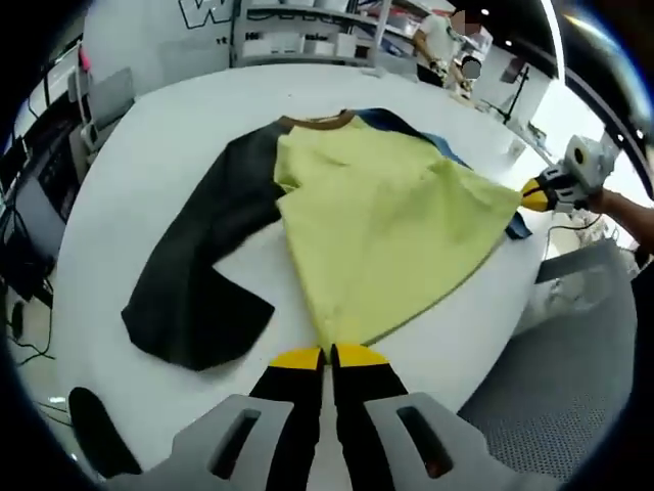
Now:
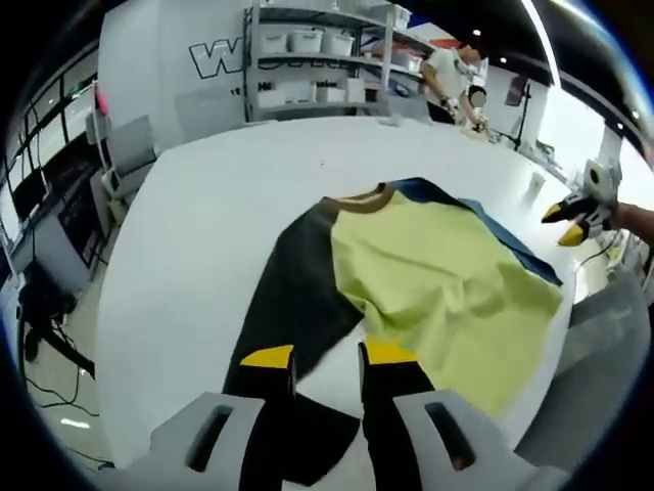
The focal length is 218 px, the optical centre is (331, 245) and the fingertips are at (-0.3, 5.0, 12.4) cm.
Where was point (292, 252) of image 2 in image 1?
[238, 155]
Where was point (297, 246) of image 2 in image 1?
[245, 149]
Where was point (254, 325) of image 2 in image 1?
[191, 211]
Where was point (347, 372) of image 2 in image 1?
[270, 260]
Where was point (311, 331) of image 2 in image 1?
[240, 214]
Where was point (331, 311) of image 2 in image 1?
[263, 197]
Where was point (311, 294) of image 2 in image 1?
[247, 183]
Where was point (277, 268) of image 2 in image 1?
[222, 166]
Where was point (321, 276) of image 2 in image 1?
[260, 171]
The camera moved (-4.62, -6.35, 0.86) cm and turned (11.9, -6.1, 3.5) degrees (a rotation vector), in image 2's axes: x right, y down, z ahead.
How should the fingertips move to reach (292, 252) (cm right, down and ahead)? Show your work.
Same point in image 1: (238, 155)
Lens distortion: too large to triangulate
Depth by eye ≈ 26.0 cm
Right of the camera = (x - centre x) · depth / focal length = (292 - 331) · 26.0 / 218 = -4.7 cm
Down from the camera = (y - centre y) · depth / focal length = (252 - 245) · 26.0 / 218 = 0.8 cm
Offset = (right, down, depth) - fingertips = (-4.7, 0.8, 26.0) - (-0.3, 5.0, 12.4) = (-4.4, -4.2, 13.6) cm
Between the fingers? no
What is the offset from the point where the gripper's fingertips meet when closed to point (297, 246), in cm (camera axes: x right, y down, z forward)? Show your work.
Same point in image 1: (245, 149)
Lens distortion: too large to triangulate
Depth by eye ≈ 26.9 cm
Right of the camera = (x - centre x) · depth / focal length = (297 - 331) · 26.9 / 218 = -4.2 cm
Down from the camera = (y - centre y) · depth / focal length = (246 - 245) · 26.9 / 218 = 0.1 cm
Offset = (right, down, depth) - fingertips = (-4.2, 0.1, 26.9) - (-0.3, 5.0, 12.4) = (-3.9, -4.9, 14.5) cm
Between the fingers? no
